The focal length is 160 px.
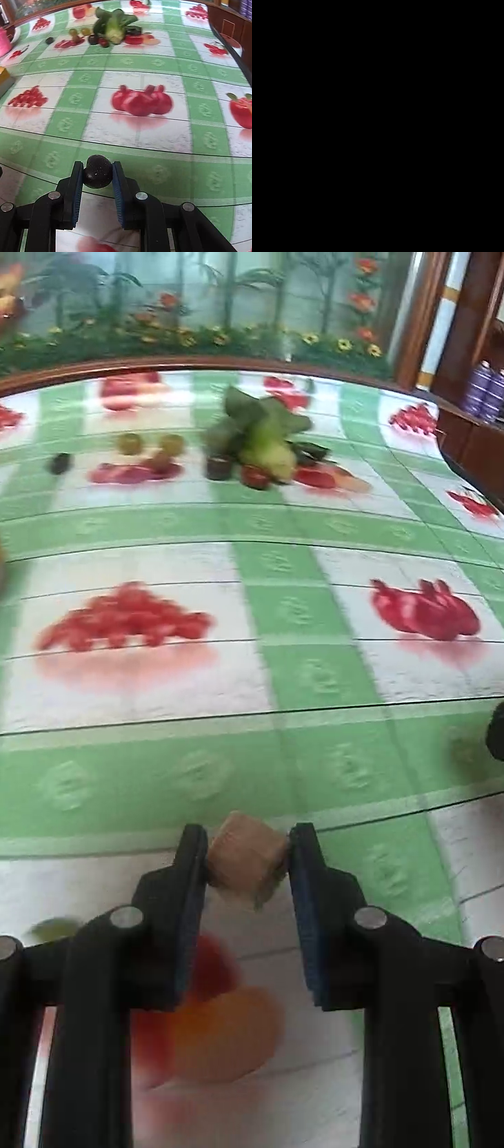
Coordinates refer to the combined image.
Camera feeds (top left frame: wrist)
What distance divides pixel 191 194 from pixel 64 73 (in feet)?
0.917

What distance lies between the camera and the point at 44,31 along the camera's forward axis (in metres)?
0.443

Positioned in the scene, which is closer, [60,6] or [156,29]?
[156,29]

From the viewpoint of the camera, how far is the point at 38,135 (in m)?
0.190

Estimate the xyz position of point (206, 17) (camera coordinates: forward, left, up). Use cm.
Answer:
(36.6, -28.5, 33.8)

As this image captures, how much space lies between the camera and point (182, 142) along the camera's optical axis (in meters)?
0.177

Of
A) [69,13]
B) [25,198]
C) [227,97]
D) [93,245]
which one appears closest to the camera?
[93,245]

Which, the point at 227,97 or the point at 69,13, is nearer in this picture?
the point at 227,97

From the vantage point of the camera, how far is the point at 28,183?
0.150 metres

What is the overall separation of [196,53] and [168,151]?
24.2 cm

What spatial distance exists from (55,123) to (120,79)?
12.3cm

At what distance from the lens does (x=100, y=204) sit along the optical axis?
14.0 centimetres

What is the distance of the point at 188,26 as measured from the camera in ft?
1.237

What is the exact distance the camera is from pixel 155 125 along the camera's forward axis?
7.60 inches

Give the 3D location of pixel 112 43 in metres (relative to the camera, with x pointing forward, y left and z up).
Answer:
(0.317, 0.025, 0.185)

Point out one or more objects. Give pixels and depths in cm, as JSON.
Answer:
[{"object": "lone dark fruit", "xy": [50, 40], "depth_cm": 36.1}, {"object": "dark round fruit", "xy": [98, 171], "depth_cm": 10.9}, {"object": "leafy green vegetable", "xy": [113, 25], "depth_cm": 30.2}]

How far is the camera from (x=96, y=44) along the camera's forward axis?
1.066 ft

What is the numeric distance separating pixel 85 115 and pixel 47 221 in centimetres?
16.6
